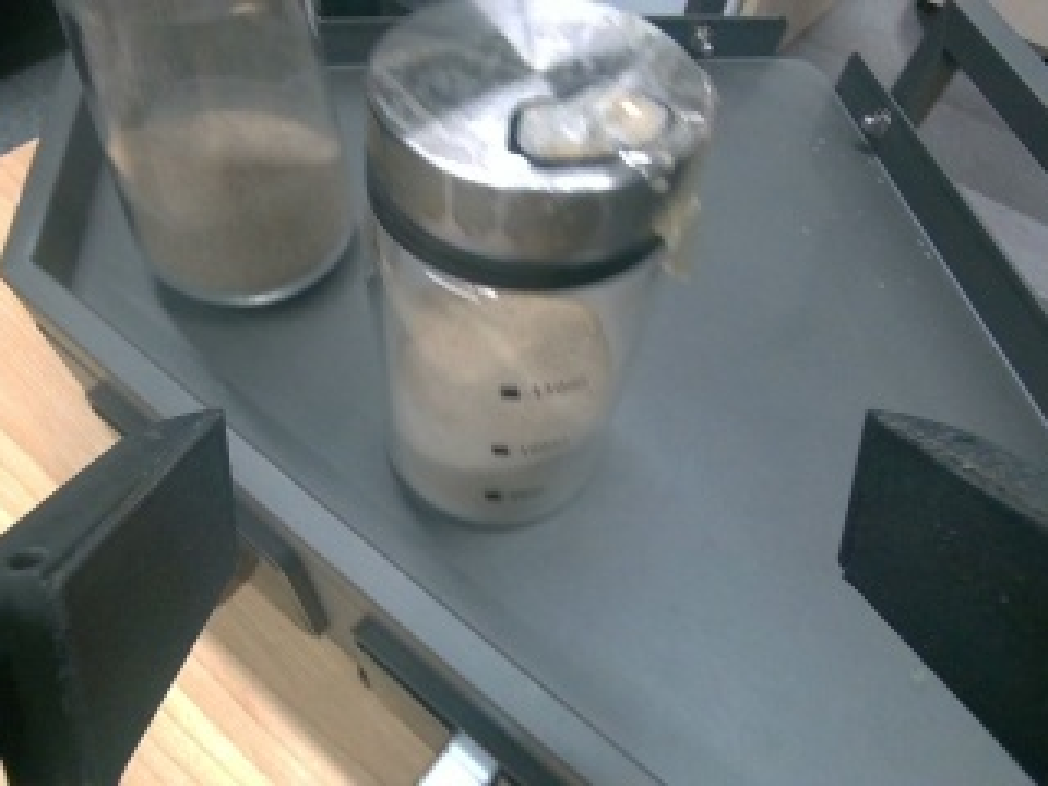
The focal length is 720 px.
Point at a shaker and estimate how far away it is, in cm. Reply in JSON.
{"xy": [542, 106], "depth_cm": 10.2}
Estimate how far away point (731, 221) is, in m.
0.237
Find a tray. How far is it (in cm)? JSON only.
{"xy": [650, 633], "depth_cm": 16.1}
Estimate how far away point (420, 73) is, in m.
0.105
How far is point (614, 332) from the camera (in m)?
0.120
